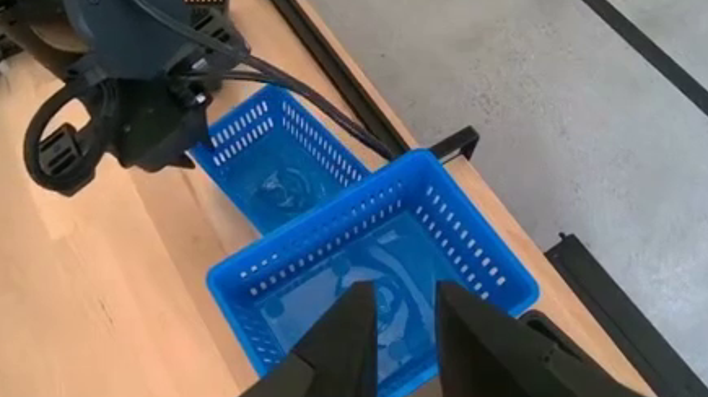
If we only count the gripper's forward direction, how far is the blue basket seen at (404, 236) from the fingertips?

Still 22.9 centimeters.

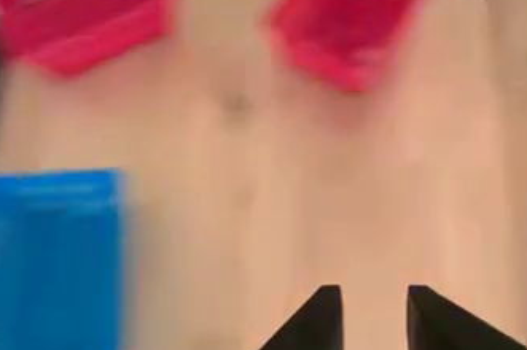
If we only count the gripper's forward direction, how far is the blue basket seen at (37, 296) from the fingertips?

Still 27.8 centimeters.

